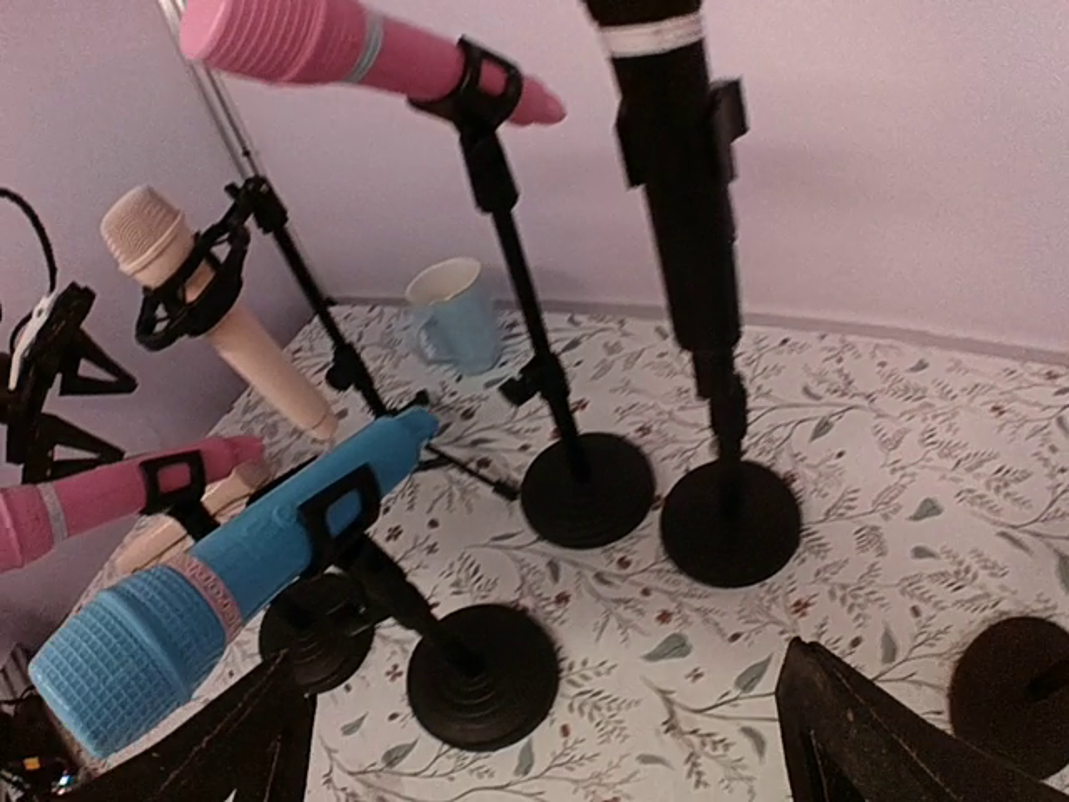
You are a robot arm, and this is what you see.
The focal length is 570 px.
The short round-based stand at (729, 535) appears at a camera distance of 0.388 m.
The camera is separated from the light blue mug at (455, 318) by 0.558 m.
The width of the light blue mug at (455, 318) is 0.088 m.
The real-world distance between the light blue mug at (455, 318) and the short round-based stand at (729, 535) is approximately 0.331 m.
